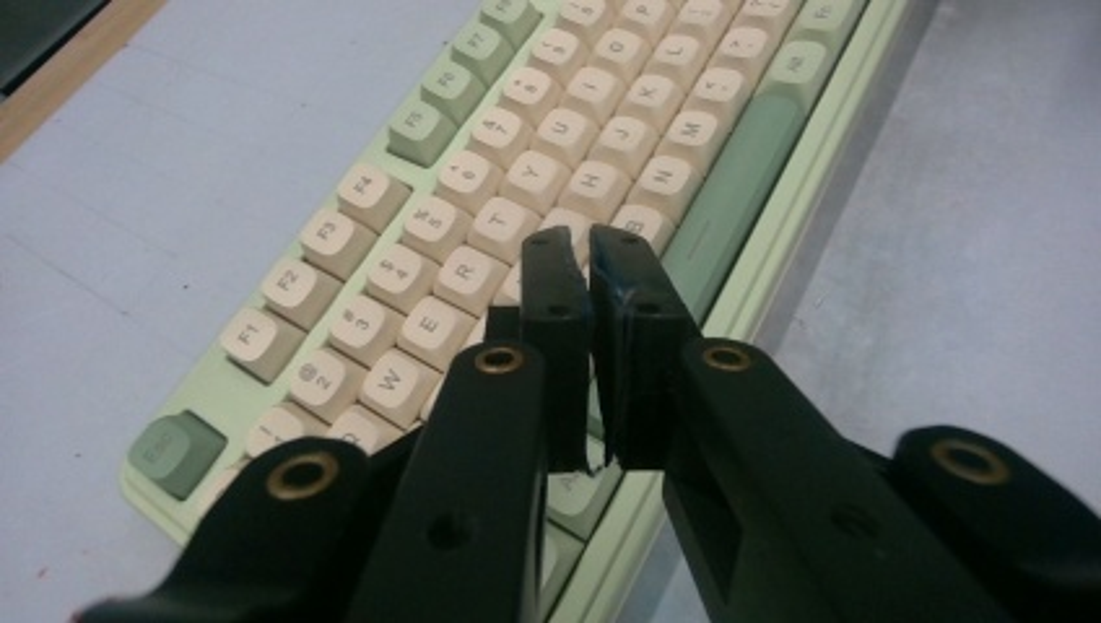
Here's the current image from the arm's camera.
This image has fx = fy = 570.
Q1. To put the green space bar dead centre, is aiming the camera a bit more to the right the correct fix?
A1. yes

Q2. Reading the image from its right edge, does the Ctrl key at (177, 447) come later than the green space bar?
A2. yes

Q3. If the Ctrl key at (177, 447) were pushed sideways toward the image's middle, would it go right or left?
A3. right

